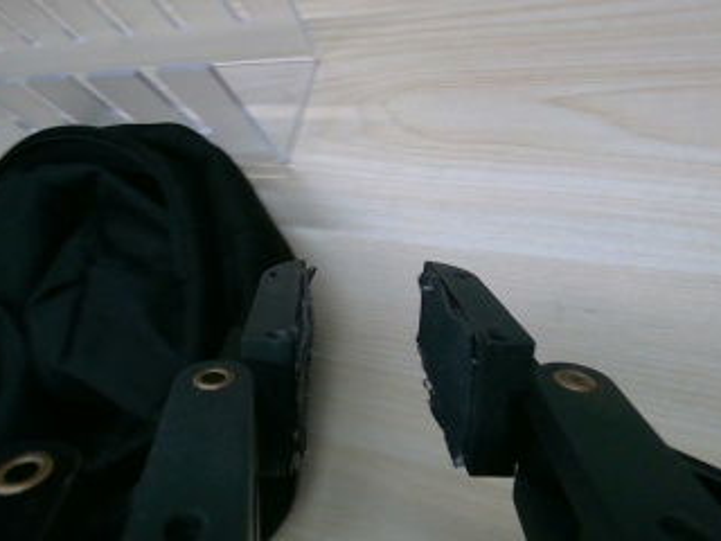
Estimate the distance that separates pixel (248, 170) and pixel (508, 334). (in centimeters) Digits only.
18.8

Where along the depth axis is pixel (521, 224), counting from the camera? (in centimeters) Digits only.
19.1

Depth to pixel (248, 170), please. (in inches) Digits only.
9.3

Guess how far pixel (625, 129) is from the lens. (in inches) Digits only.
7.6

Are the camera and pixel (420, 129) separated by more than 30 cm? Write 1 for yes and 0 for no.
0

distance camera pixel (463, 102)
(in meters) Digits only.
0.217

